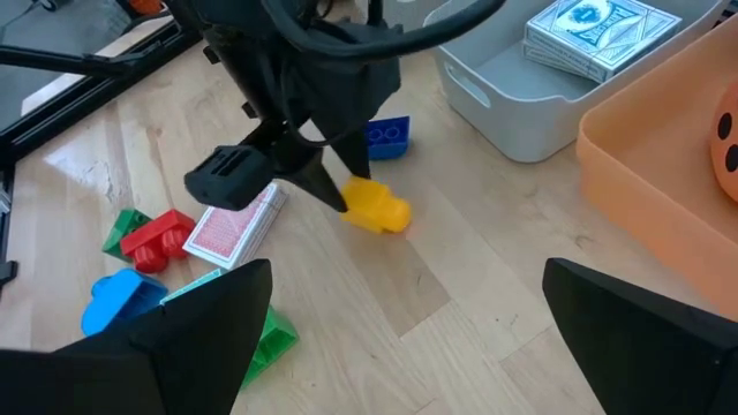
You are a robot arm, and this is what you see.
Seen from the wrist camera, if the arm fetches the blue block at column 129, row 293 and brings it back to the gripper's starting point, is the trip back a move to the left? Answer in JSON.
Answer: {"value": "no"}
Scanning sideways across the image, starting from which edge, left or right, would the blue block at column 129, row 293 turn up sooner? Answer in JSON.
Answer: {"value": "left"}
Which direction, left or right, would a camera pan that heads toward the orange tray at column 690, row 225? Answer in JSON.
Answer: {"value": "right"}
